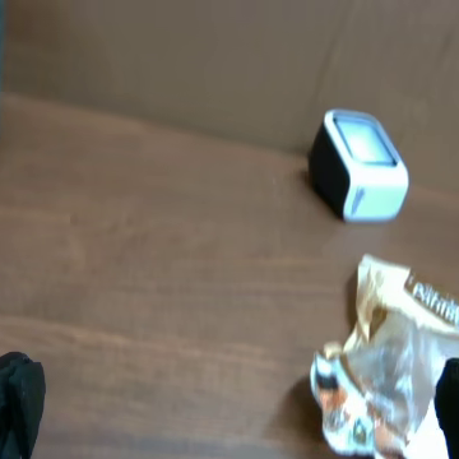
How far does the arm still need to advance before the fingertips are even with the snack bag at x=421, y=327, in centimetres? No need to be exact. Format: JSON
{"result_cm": 17}
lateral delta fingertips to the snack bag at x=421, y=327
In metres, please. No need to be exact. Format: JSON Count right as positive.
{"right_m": 0.14}
